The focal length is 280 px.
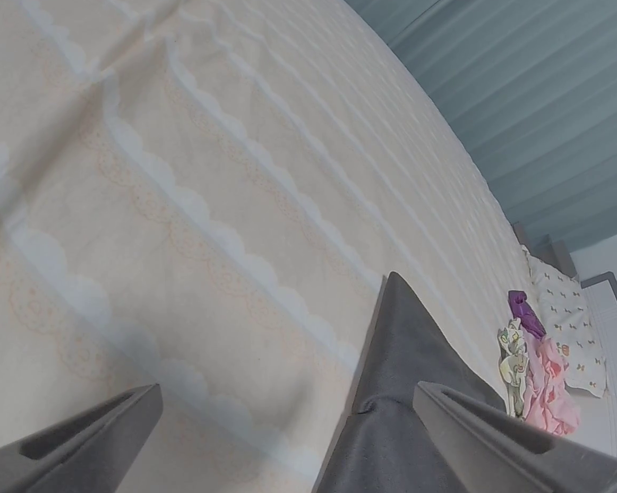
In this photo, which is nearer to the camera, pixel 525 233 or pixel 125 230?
pixel 125 230

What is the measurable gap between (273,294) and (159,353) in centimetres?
7.4

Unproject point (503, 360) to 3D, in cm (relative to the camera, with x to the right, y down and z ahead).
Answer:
(35.2, 19.8, 41.5)

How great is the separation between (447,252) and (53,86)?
1.529 feet

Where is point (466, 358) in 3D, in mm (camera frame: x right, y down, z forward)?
(210, 145, 322)

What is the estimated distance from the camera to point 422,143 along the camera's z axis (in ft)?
1.84

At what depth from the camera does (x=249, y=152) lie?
0.640 feet

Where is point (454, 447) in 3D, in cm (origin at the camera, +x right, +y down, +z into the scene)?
(4.5, 5.9, 6.6)

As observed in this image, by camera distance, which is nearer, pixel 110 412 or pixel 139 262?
pixel 110 412

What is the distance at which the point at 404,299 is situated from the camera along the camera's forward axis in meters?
0.23

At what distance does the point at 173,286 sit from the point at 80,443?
88 mm

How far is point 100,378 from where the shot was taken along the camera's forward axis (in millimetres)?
86

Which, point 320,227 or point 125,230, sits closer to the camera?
point 125,230

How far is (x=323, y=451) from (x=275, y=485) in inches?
1.47

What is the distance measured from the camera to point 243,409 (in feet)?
0.40

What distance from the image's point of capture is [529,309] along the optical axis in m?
0.59

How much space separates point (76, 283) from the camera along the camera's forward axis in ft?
0.30

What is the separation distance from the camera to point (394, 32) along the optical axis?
44.67 inches

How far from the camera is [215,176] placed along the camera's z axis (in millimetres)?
167

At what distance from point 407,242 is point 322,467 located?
0.24 meters

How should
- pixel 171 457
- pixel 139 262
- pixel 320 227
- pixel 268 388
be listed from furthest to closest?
pixel 320 227 > pixel 268 388 > pixel 139 262 > pixel 171 457

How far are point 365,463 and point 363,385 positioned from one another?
0.163 ft

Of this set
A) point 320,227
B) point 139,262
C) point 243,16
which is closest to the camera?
point 139,262
